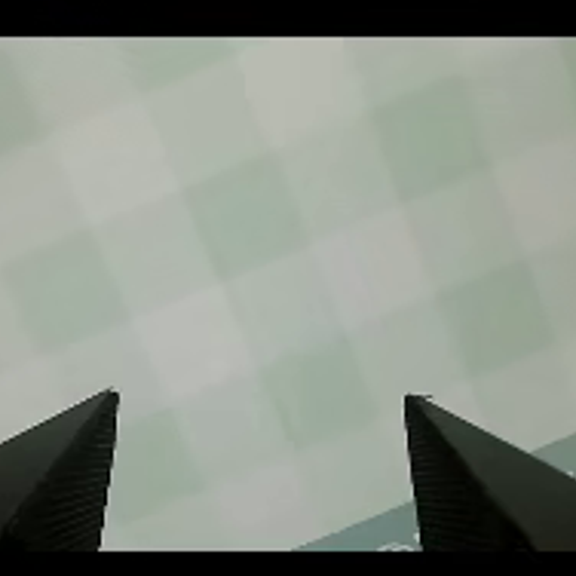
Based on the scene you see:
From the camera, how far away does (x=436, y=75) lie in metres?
0.286

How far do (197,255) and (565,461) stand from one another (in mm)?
176

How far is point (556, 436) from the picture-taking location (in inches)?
12.15

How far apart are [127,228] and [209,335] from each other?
0.175 ft

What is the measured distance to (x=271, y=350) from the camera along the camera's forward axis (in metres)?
0.297

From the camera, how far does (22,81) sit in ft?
0.907

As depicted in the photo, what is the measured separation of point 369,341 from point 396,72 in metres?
0.106

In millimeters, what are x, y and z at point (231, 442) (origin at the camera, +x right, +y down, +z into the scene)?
(-23, 64, 300)

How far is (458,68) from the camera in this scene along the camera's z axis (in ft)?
0.938

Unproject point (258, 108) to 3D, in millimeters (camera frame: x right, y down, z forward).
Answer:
(-11, -69, 283)

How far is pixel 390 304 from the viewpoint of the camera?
0.975ft

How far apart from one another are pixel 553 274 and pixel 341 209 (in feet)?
0.294

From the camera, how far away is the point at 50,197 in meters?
0.283

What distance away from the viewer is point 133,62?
0.913ft

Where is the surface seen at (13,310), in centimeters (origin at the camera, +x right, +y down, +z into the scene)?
(-10.8, 0.9, 28.8)

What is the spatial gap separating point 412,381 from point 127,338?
117 millimetres

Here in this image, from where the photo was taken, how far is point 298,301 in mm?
295

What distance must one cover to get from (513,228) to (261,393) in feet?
0.395
